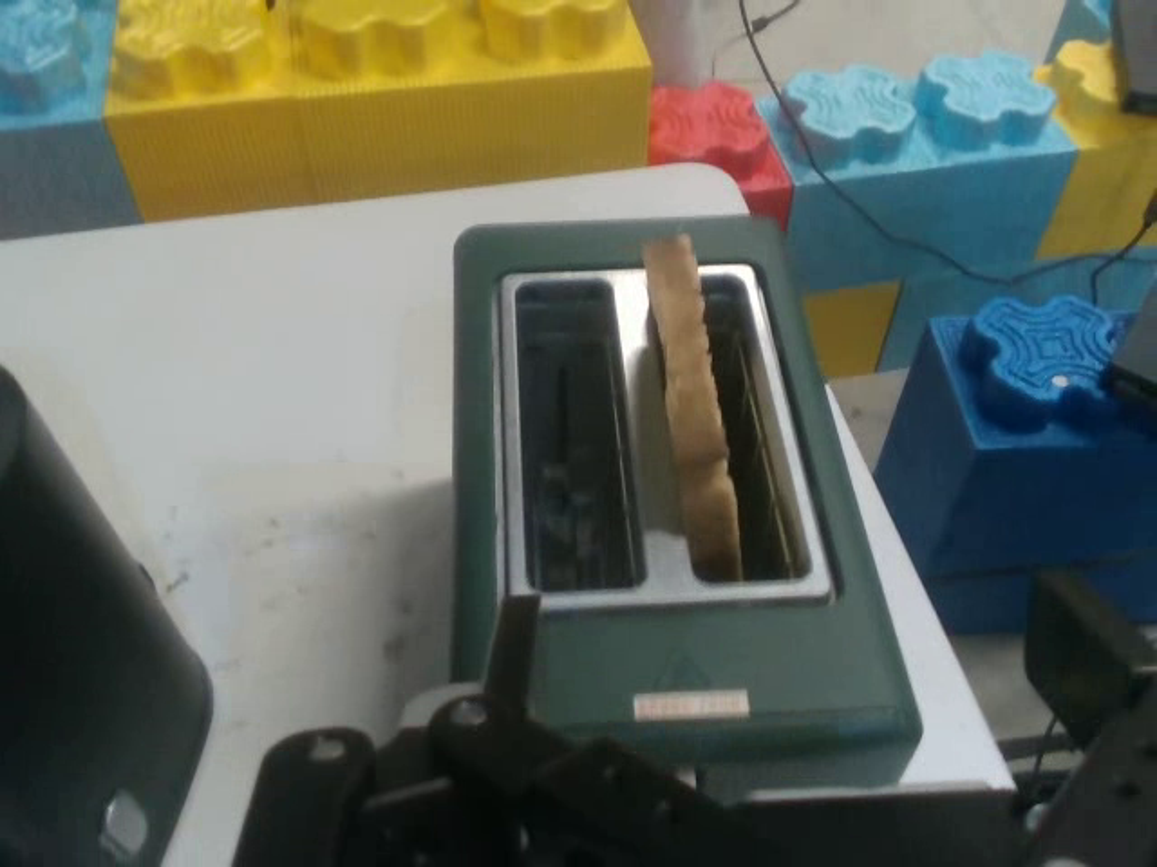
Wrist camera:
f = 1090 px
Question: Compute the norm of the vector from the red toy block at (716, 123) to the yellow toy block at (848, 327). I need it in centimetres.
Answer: Estimated: 29.9 centimetres.

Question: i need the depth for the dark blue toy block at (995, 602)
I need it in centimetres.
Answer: It's 104.3 centimetres away.

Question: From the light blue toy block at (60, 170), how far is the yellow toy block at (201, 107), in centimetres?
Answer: Roughly 12.8 centimetres in a straight line.

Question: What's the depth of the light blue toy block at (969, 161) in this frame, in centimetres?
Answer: Somewhere near 110.4 centimetres.

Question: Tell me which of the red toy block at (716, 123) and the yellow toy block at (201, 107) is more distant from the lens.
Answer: It would be the red toy block.

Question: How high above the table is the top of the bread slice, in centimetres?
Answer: Its top is 20.5 centimetres up.

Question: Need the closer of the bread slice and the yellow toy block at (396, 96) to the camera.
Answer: The bread slice, I think.

